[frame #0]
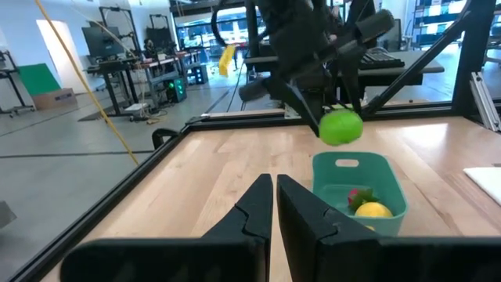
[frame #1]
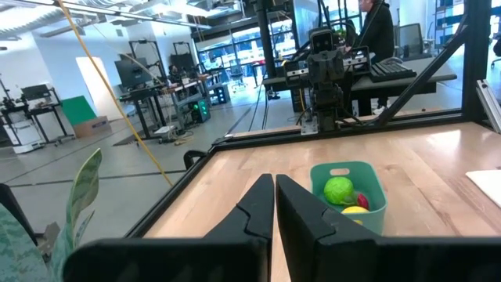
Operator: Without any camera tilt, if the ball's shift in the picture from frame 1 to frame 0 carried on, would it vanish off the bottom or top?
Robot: top
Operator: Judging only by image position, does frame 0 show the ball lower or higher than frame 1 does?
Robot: higher
